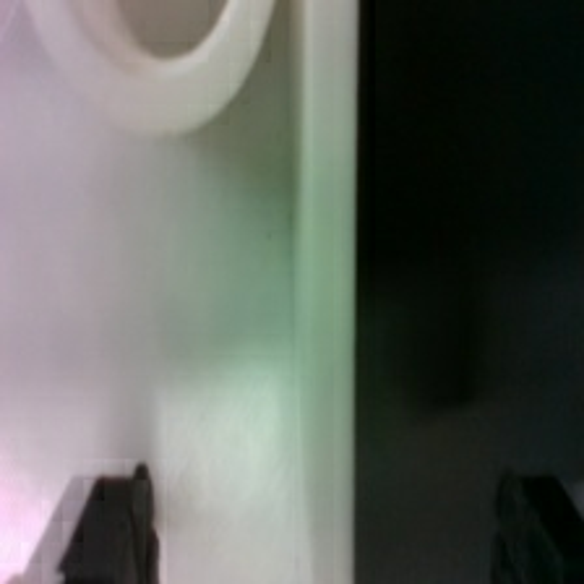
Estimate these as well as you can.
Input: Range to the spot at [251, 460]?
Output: 93 millimeters
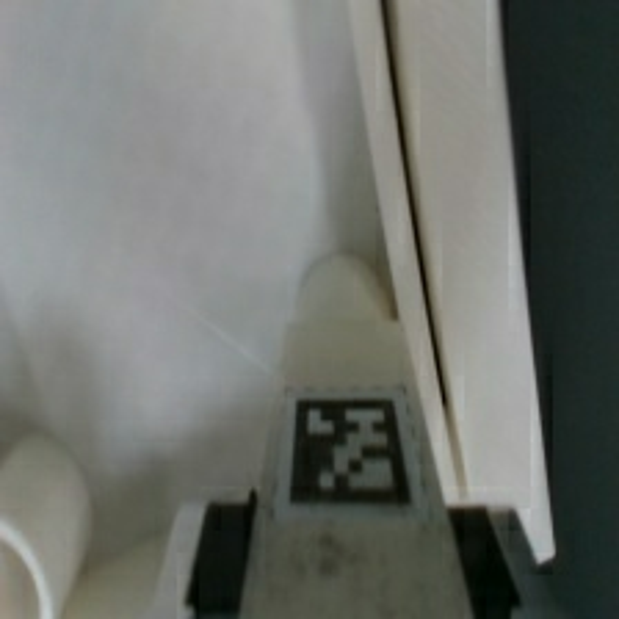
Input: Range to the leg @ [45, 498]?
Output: 144 millimeters
